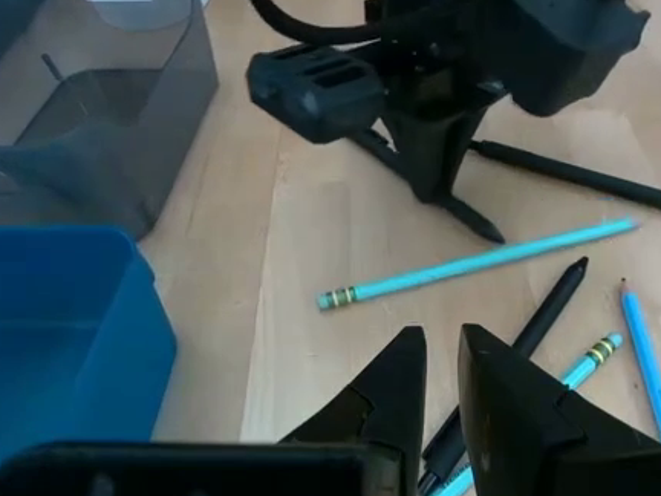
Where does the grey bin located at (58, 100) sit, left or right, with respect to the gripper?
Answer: Left.
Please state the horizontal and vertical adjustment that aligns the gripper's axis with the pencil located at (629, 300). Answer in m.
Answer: Right: 0.105 metres, down: 0.047 metres.
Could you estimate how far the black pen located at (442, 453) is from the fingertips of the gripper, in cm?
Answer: About 11.4 centimetres.
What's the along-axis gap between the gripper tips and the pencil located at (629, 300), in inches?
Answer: About 5.0 inches.
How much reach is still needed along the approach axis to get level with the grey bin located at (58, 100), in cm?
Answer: About 27.9 centimetres.
